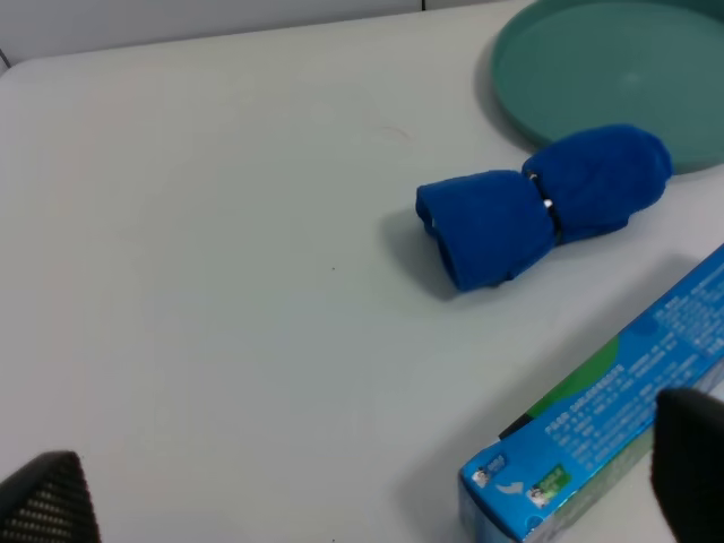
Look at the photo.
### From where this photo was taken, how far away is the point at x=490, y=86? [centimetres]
Approximately 58.9 cm

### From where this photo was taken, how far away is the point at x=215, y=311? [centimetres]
Approximately 46.0 cm

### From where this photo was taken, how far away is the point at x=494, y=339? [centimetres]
Approximately 42.7 cm

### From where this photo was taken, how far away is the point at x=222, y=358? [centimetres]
Approximately 43.6 cm

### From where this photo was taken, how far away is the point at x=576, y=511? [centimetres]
Approximately 33.8 cm

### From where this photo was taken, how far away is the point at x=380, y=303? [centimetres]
Approximately 45.2 cm

